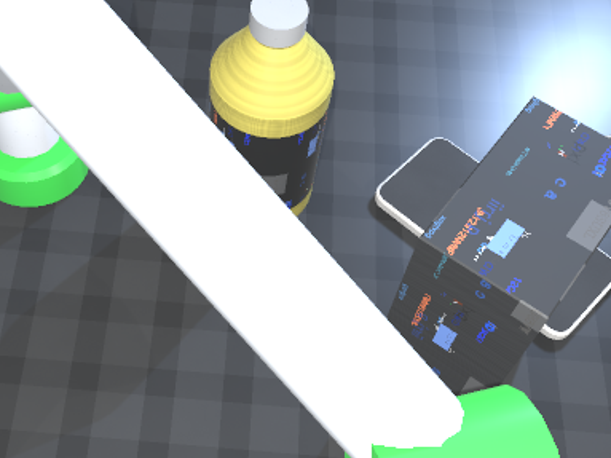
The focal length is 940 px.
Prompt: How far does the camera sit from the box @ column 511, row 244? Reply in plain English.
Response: From the look of it, the box @ column 511, row 244 is 15.8 inches from the camera.

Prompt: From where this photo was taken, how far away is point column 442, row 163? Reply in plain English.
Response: In camera coordinates, point column 442, row 163 has a depth of 24.9 inches.

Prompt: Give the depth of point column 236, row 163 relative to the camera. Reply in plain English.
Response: The range from the camera to point column 236, row 163 is 12.8 inches.

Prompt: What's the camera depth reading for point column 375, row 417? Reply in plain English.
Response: The estimated depth of point column 375, row 417 from the camera is 12.8 inches.

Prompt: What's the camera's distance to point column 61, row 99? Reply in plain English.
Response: The z-distance from the camera to point column 61, row 99 is 12.2 inches.

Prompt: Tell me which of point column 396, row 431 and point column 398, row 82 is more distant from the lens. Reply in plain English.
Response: From the camera's viewpoint, the farther of point column 396, row 431 and point column 398, row 82 is point column 398, row 82.

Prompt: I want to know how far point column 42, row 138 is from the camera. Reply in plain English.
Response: Relative to the camera, point column 42, row 138 sits at a depth of 22.0 inches.

